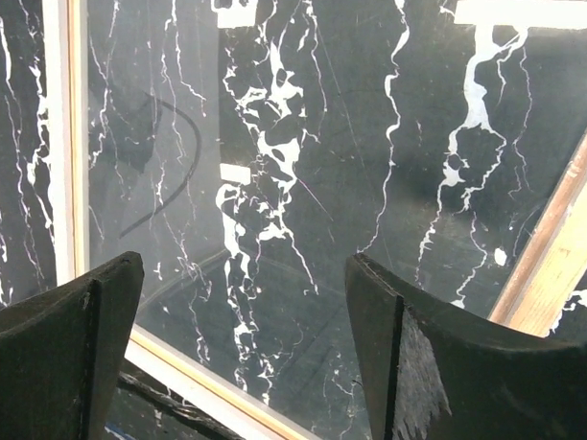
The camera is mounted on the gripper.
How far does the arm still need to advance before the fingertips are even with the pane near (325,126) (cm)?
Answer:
Around 9.6 centimeters to go.
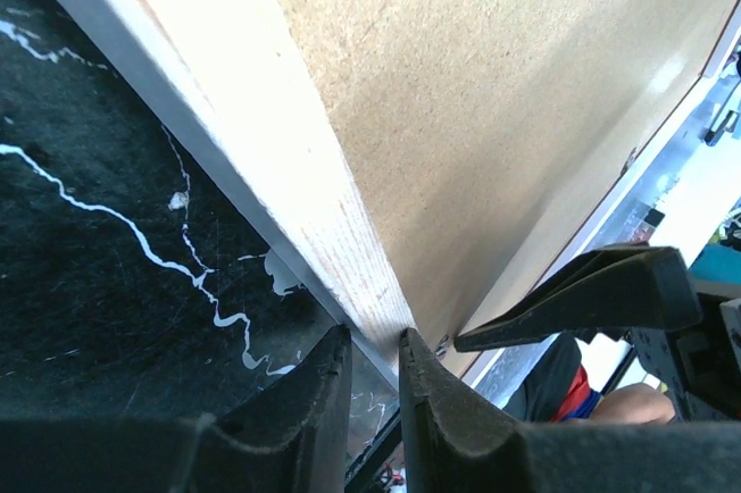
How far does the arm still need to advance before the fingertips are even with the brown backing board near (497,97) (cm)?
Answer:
Around 5.0 centimeters to go.
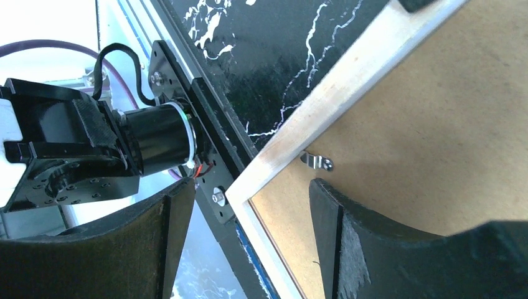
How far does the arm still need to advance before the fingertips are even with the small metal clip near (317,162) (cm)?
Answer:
Around 0.8 centimeters to go.
